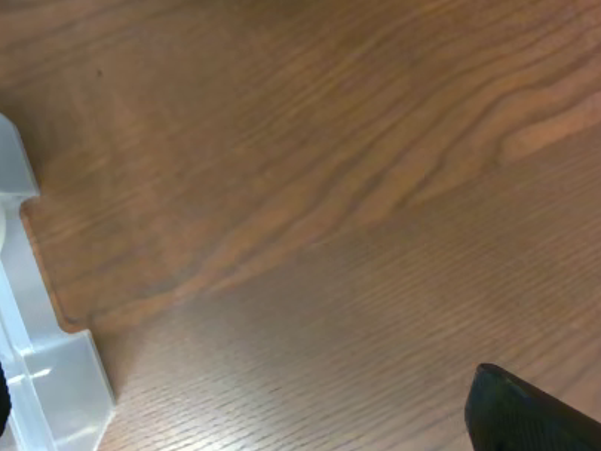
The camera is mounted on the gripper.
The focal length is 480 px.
What is the Euclidean distance between pixel <408, 100> and pixel <588, 64>? Answer in inches. Reply in plain English.
approx 4.8 inches

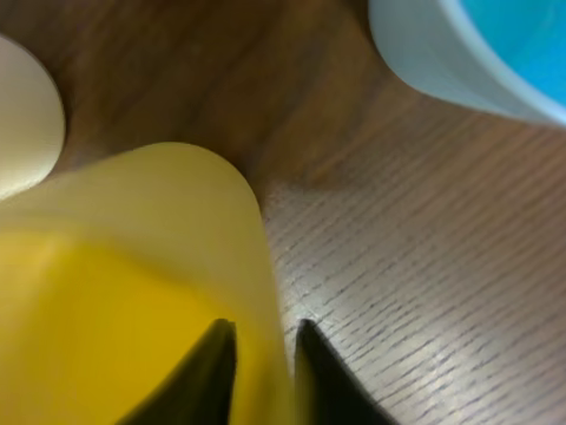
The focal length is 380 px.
What is the Euclidean distance between pixel <551, 269> and pixel <267, 224>? Answer in inches. Reply in plain English.
approx 4.1 inches

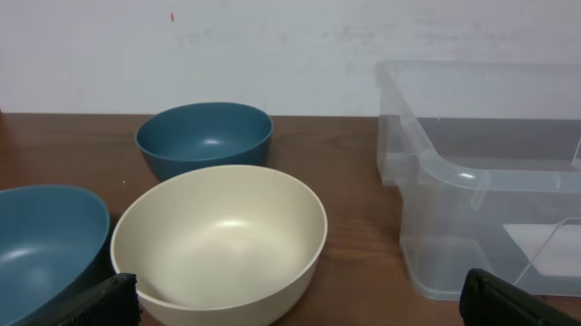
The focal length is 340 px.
What is the Euclidean distance between pixel <107, 232> and pixel <196, 40>? Answer in inches. Reply in plain English.
approx 14.5 inches

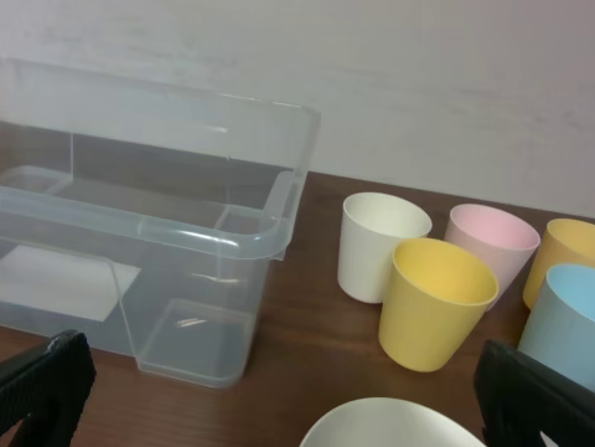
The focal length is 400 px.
What is the Euclidean distance between pixel <458, 183> and pixel <201, 153>? Answer in inches. Reply in plain English.
approx 15.2 inches

